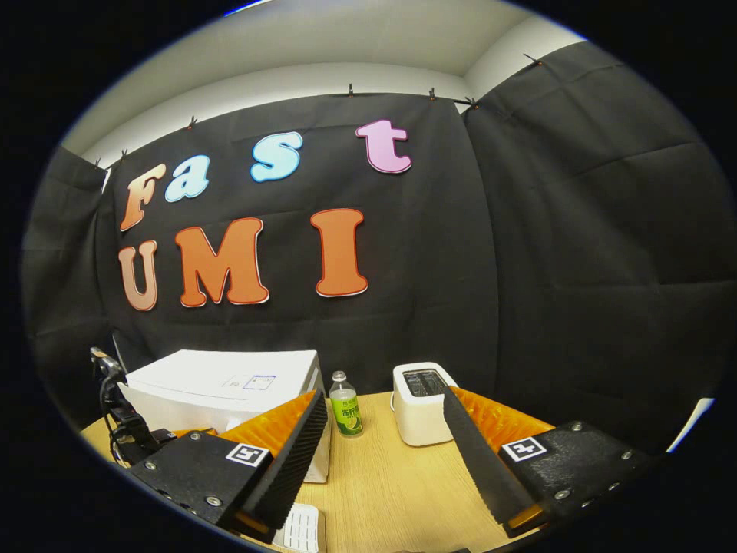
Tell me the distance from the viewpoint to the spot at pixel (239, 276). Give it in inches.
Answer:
Estimated at 27.1 in.
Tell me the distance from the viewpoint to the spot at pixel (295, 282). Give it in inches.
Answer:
Estimated at 27.9 in.
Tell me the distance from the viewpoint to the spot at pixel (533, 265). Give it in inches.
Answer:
Estimated at 25.2 in.
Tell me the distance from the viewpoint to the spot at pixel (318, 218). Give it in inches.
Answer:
Estimated at 28.5 in.
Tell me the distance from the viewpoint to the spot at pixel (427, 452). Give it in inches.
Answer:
Estimated at 13.9 in.
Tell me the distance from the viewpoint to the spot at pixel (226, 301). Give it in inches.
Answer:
Estimated at 26.9 in.
